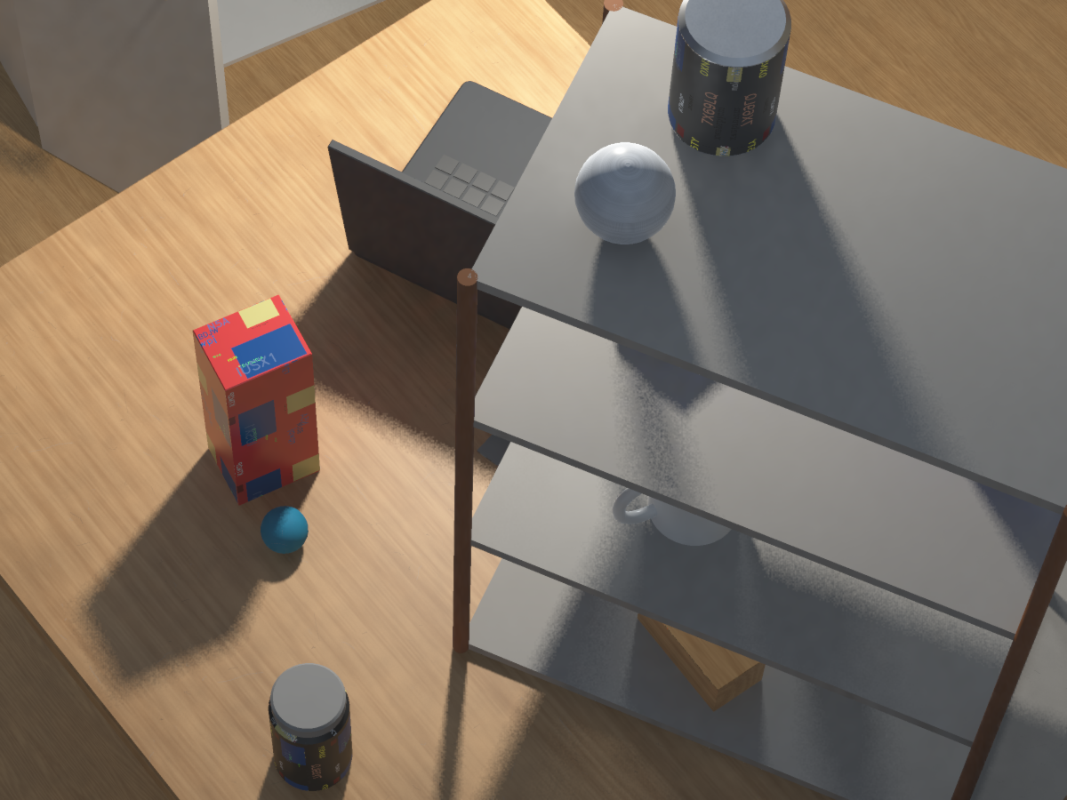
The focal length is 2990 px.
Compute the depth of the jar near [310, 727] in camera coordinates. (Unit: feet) ~7.5 feet
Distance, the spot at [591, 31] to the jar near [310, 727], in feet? ~5.1 feet
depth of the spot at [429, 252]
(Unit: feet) ~8.4 feet
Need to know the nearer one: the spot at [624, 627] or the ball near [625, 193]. The ball near [625, 193]
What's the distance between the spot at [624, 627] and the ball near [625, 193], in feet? ~2.0 feet
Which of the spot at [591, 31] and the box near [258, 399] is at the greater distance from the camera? The spot at [591, 31]
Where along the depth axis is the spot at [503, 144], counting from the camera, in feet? ~8.9 feet
